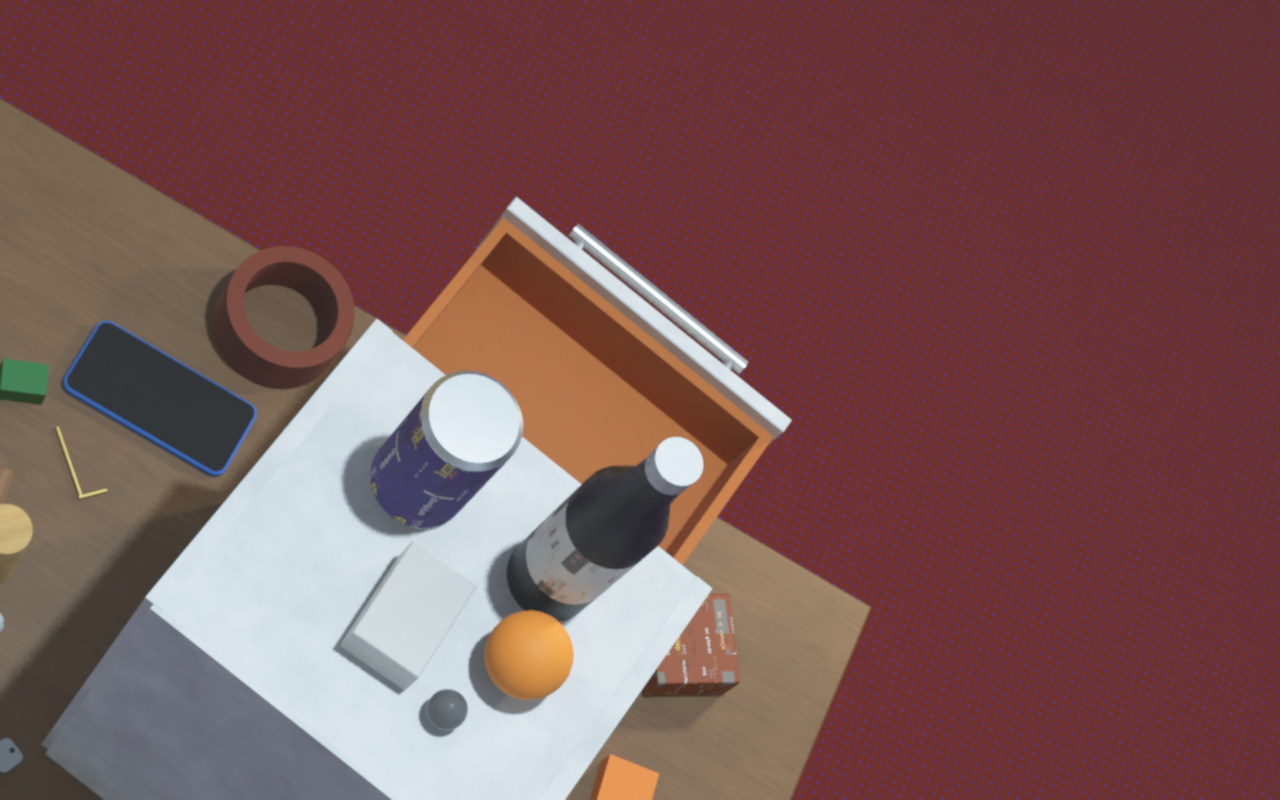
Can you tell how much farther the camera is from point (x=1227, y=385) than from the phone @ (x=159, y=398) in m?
1.51 m
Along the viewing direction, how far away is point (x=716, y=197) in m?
3.55 m
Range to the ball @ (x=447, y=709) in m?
1.80 m
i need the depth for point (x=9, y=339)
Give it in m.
2.20 m
